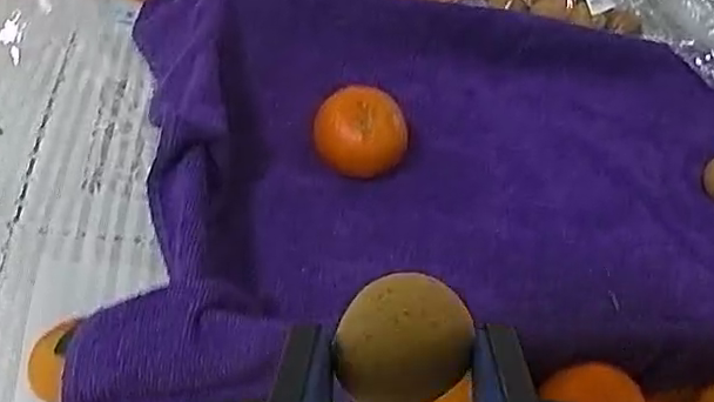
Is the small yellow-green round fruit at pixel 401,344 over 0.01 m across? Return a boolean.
True
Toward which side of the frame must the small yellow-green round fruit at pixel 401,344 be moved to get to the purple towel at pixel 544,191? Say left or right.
Right.
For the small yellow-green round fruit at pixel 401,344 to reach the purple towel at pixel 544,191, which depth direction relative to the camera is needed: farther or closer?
Farther.
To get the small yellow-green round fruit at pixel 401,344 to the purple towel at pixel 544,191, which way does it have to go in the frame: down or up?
Up.
